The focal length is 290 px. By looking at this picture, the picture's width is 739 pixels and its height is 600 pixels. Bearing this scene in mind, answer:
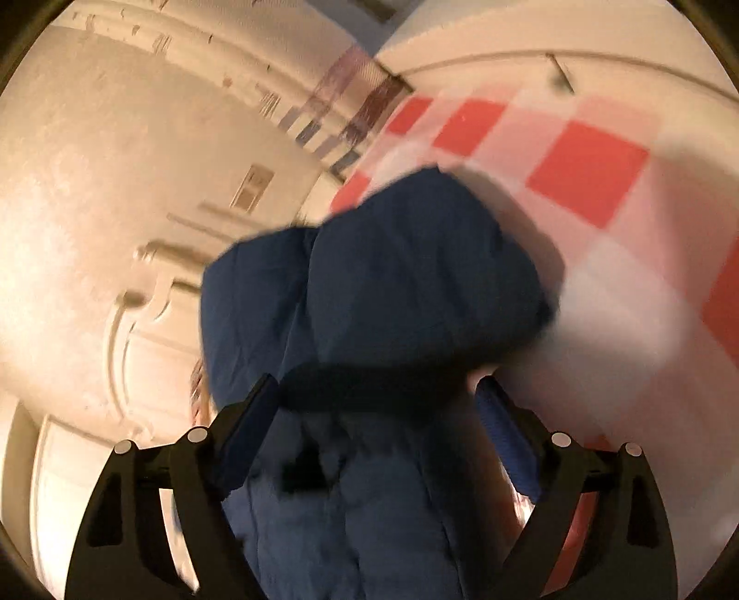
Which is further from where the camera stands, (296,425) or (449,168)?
(449,168)

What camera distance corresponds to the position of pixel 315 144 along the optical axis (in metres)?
0.632

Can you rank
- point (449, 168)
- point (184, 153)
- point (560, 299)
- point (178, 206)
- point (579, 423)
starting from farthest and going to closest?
point (178, 206), point (184, 153), point (449, 168), point (560, 299), point (579, 423)

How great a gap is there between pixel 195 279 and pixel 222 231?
0.215 meters

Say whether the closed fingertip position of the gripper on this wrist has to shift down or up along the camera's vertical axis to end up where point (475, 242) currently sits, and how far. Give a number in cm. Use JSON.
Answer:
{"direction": "up", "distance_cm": 6.4}

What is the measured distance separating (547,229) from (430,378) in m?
0.092

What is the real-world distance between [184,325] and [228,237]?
17.76 inches

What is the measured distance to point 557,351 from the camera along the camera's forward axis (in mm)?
99

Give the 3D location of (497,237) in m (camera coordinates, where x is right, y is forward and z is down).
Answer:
(0.055, 0.113, -0.030)

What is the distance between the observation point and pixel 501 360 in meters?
0.117

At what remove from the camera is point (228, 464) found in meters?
0.066

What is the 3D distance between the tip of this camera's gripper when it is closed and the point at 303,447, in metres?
0.048

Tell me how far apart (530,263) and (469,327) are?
0.037m

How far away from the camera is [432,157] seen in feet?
0.680

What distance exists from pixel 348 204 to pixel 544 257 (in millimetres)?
230

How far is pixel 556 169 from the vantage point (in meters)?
0.117

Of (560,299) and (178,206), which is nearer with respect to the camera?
(560,299)

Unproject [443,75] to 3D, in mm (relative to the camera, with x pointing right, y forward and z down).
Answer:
(71, 206, -226)

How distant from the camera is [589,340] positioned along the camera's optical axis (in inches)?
3.50

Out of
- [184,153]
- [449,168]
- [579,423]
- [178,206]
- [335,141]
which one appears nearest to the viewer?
[579,423]

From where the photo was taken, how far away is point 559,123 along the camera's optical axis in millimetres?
117

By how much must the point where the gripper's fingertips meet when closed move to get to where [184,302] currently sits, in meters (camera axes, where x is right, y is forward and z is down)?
(-0.772, 0.866, -0.049)

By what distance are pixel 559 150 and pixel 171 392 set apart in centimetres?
174.9

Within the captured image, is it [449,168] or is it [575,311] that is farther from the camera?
[449,168]

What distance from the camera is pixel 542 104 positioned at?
129 millimetres

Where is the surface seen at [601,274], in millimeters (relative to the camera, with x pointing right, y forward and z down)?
(97, 90, -13)

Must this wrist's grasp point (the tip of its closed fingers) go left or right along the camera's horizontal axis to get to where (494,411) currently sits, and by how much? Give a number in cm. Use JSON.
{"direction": "right", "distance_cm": 4.1}
